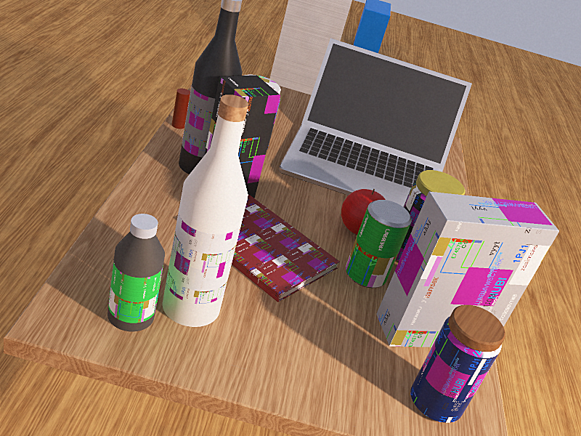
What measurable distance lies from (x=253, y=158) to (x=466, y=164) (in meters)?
2.305

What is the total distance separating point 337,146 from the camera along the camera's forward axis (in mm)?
1321

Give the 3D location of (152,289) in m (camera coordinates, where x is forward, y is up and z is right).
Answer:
(0.785, -0.085, -0.164)

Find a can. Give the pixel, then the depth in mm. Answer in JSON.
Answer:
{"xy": [378, 243], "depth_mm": 945}

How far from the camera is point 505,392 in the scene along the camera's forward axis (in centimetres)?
196.5

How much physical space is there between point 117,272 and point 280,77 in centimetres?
245.0

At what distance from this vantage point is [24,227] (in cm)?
204.8

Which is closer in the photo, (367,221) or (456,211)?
(456,211)

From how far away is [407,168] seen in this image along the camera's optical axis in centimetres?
131.4

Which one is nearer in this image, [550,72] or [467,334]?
[467,334]

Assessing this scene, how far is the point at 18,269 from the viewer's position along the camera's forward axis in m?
1.893

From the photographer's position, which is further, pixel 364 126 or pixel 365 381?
pixel 364 126

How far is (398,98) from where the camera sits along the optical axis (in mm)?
1359

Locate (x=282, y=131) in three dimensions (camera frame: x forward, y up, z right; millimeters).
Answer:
(1343, 175, -17)

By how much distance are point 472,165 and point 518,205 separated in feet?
7.905

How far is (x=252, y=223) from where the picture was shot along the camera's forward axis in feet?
3.393

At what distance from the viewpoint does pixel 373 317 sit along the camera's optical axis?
942 millimetres

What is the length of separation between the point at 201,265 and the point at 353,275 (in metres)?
0.288

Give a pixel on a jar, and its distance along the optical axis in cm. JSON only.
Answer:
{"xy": [457, 362], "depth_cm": 75.3}
